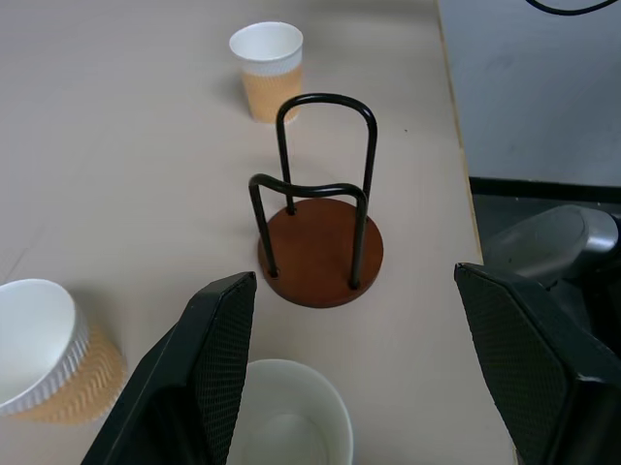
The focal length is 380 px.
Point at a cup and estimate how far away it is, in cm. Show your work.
Location: (268, 47)
Opposite edges: (242, 80), (300, 61)
Size in the image = √((300 − 242)² + (80 − 61)²) = 61 px
Real size ≈ 5.8 cm
Depth = focal length × real size ÷ size in the image = 380 × 5.8 ÷ 61 = 36.1 cm
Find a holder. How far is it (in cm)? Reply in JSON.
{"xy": [328, 265], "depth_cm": 29.4}
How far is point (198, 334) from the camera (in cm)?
6.9
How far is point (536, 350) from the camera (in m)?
0.066
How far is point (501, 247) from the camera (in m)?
0.486
